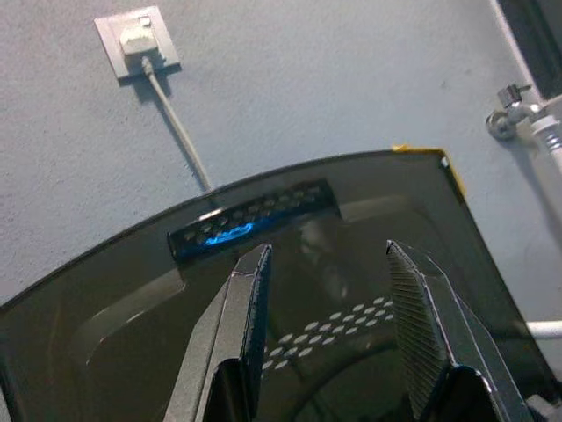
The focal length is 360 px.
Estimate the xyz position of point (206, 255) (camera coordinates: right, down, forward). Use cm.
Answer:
(-6.4, 4.2, 30.7)

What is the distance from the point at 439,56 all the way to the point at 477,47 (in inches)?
3.76

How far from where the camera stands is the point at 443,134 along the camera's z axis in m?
0.639

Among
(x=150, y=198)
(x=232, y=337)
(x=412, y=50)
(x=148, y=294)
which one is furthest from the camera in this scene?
(x=412, y=50)

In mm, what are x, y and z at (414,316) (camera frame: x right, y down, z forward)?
(33, 27, 87)

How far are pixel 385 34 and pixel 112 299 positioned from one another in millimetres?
624

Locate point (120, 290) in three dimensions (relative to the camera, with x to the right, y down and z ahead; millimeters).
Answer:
(-132, 69, 291)

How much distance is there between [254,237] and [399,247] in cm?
22.5

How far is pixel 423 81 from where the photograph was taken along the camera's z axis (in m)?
0.650

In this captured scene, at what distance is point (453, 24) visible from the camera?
0.693m

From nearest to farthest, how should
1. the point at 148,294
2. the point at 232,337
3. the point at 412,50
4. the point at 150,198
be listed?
1. the point at 232,337
2. the point at 148,294
3. the point at 150,198
4. the point at 412,50

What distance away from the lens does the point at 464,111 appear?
66.1 cm

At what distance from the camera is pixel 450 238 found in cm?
36.9

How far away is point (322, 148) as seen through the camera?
571 millimetres

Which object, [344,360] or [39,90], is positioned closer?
[344,360]

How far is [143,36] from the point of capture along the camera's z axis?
0.520m

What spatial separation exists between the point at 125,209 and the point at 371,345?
0.361 meters

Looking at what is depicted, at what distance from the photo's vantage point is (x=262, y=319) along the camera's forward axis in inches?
3.45

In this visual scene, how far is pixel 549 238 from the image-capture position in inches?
25.69

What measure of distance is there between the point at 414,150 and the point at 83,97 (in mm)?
452

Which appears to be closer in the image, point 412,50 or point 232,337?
point 232,337

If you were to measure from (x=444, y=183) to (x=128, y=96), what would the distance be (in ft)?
1.452

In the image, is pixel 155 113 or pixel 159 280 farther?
pixel 155 113
